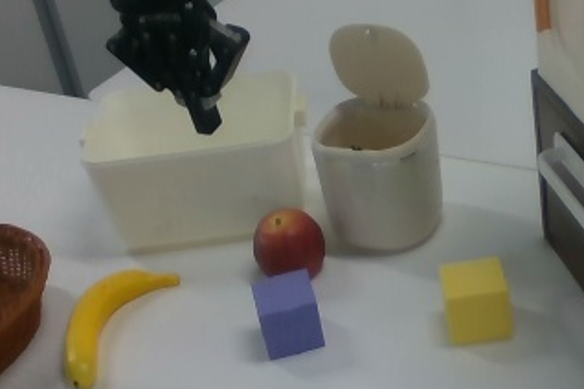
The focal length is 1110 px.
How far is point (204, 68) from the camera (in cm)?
92.1
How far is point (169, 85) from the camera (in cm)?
92.0
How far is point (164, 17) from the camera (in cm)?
87.5
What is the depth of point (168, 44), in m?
0.881
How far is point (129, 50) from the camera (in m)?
0.912
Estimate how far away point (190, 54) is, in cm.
89.0
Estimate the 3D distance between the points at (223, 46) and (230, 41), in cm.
0.7
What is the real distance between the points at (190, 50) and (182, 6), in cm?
4.0
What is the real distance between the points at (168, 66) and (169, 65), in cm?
0.3
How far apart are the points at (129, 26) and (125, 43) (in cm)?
2.5
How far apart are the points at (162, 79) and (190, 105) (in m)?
0.031
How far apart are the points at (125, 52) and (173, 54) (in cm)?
5.2
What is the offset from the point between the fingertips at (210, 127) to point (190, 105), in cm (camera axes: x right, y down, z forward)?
-1.2, -1.6, -2.5
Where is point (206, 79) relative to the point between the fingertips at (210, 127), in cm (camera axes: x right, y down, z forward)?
0.5, -3.6, -4.3
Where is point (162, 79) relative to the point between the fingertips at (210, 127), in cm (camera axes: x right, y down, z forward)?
-3.4, -3.7, -2.8
